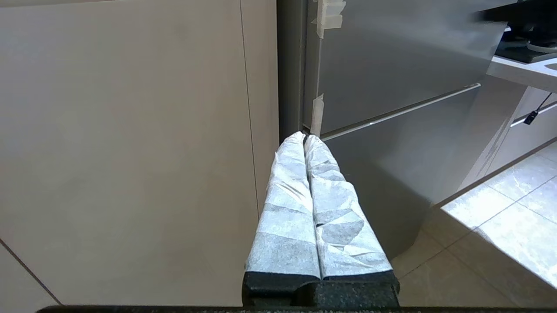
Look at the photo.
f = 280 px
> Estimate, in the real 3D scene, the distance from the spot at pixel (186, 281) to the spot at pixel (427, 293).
Straight line: 0.97 metres.
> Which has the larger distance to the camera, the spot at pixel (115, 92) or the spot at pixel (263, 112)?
The spot at pixel (263, 112) is further away.
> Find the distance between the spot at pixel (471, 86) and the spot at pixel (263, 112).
About 0.60 metres.
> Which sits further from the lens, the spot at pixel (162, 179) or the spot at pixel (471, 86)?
Probably the spot at pixel (471, 86).
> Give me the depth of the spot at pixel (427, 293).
Depth: 1.17 metres.
